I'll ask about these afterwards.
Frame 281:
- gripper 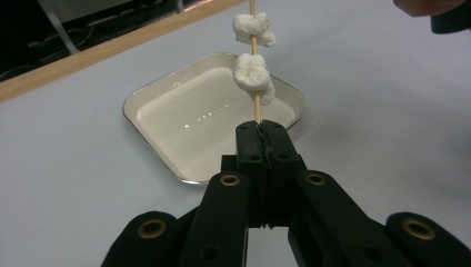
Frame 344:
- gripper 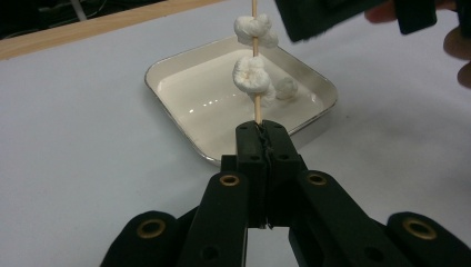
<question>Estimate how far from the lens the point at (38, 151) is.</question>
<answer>~20.0 centimetres.</answer>
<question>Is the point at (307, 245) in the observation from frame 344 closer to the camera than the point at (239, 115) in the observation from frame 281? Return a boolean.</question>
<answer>True</answer>
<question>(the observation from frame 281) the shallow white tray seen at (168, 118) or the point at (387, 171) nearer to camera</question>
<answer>The point at (387, 171).</answer>
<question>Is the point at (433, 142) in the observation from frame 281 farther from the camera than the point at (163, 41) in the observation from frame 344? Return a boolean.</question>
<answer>False</answer>
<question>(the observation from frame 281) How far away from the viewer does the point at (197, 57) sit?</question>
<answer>~33.8 centimetres.</answer>
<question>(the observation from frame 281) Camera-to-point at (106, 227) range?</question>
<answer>~18.8 centimetres.</answer>
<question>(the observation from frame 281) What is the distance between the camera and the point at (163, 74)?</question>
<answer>~31.7 centimetres.</answer>
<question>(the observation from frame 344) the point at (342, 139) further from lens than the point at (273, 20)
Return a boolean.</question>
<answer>False</answer>
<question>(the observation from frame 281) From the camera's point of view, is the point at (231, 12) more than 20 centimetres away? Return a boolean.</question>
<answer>True</answer>
